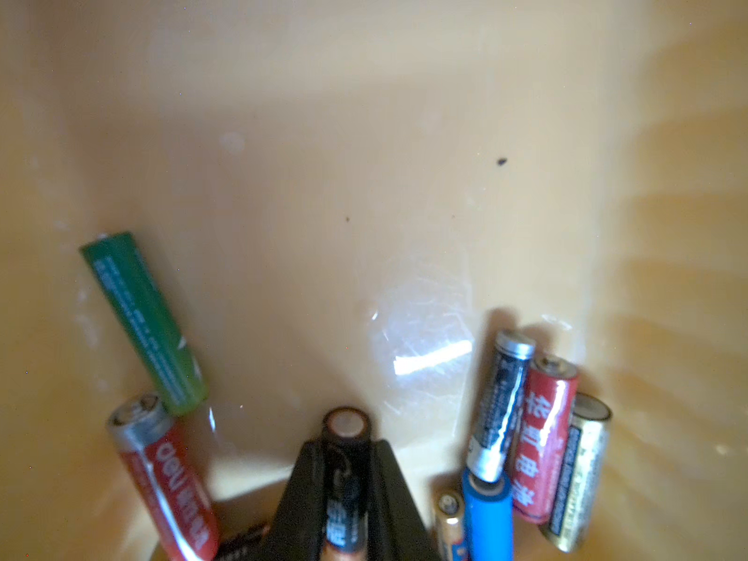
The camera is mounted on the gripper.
**In the image from the wrist camera, what shift lines the gripper up on the black-and-copper battery located at x=346, y=433?**
left: 0.1 cm and up: 1.6 cm

**Based on the wrist camera, what up or down move of the end effector aligns it with the blue battery located at x=486, y=514?**
down: 1.4 cm

**From the jaws, how far left or right is the red battery located at x=161, y=480?
A. right: 4.8 cm
B. left: 4.8 cm**
B

**camera view, up or down, to get the fingers pointed at the green battery located at x=143, y=324
A. up
B. down**
A

**Can you tell me how I should move the hand, sideways, vertically and forward or back, to get to the gold battery located at x=578, y=466?
A. left: 6.7 cm, down: 0.0 cm and back: 0.4 cm
B. right: 6.7 cm, down: 0.0 cm and back: 0.4 cm**
B

